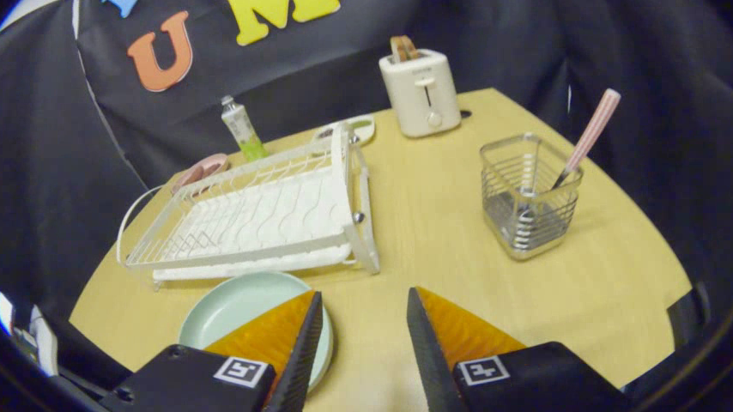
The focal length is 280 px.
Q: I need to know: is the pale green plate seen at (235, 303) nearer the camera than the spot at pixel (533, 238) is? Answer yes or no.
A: No
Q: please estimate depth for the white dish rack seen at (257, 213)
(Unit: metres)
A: 0.443 metres
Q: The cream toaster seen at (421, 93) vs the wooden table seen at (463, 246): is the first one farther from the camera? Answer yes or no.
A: Yes
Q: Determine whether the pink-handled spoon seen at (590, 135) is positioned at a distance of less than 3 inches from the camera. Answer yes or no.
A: No
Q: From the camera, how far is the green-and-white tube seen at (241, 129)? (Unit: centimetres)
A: 59.3 centimetres
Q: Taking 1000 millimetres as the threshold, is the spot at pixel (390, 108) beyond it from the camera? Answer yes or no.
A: No
